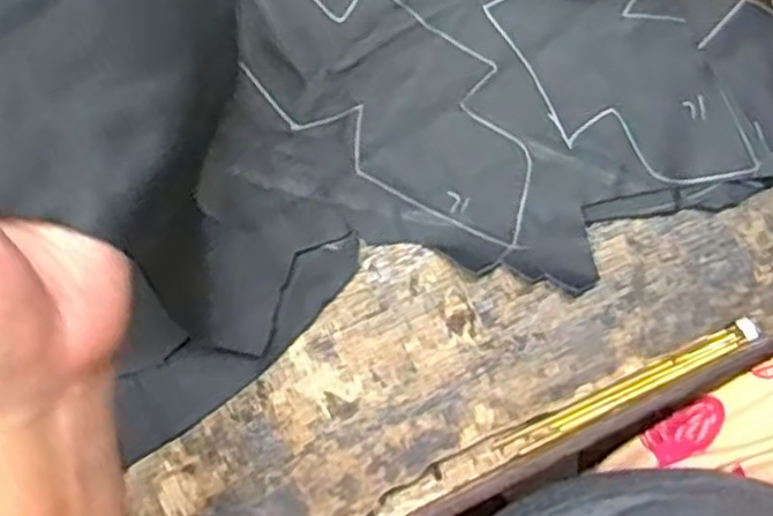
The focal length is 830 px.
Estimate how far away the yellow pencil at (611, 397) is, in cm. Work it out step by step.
Edges: (499, 453), (758, 328)
True span across the view ≈ 14.0 cm
Span in the image = √((758 − 499)² + (453 − 328)²) = 288 px
Depth = focal length × true span ÷ span in the image = 830 × 14.0 ÷ 288 = 40.3 cm
